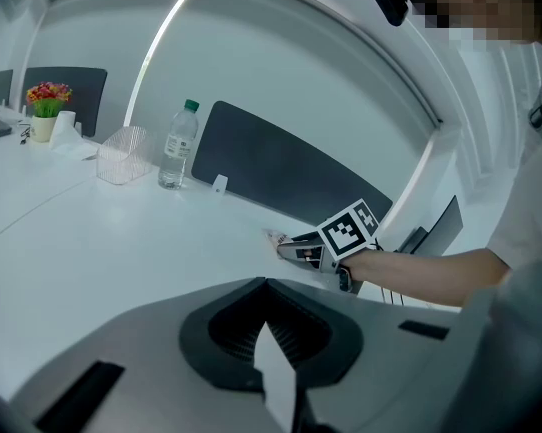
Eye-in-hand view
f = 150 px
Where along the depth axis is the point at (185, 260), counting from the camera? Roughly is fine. 0.21 m.
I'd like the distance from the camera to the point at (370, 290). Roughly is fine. The point at (370, 290) sits about 0.37 m away.
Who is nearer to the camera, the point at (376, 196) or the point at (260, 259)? Closer: the point at (260, 259)
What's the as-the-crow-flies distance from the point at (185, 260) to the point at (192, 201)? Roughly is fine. That's roughly 0.18 m.
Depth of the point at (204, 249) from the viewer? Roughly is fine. Estimated at 0.24 m.
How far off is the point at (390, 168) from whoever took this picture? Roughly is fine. Its depth is about 0.81 m.
